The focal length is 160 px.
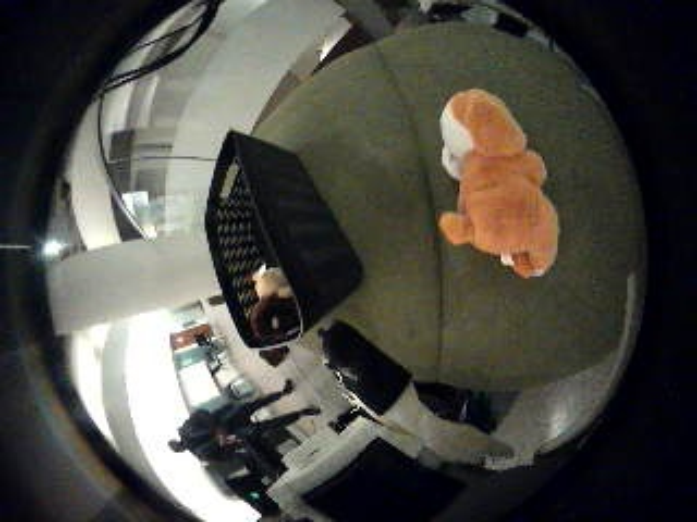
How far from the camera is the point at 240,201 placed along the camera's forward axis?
38.6 cm

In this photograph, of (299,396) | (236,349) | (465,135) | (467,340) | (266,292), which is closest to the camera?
(465,135)

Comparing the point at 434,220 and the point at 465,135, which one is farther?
the point at 434,220

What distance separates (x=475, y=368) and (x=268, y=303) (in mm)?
379

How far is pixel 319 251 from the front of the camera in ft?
0.664

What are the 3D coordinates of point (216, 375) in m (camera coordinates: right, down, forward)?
(-4.389, 3.972, 3.720)

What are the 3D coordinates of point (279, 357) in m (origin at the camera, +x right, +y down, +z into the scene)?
(-0.512, 0.767, 1.074)

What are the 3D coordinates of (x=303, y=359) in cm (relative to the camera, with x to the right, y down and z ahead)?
(-39.7, 94.5, 132.9)

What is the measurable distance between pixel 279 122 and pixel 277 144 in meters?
0.073

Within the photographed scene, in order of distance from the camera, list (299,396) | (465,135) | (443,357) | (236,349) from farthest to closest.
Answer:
(236,349), (299,396), (443,357), (465,135)

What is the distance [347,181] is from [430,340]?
0.975 feet

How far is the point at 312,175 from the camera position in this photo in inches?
11.77

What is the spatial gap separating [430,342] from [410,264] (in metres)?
0.135

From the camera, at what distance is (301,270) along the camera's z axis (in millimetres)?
165

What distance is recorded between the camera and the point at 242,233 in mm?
436

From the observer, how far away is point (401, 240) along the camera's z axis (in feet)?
0.759

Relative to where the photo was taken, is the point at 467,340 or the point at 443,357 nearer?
the point at 467,340

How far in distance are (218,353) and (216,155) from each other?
5.902 m

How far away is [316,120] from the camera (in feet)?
0.905

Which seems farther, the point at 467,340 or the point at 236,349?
the point at 236,349

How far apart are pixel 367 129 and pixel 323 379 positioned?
5.366ft

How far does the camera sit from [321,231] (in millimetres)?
229

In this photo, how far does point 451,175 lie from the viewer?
0.508 feet
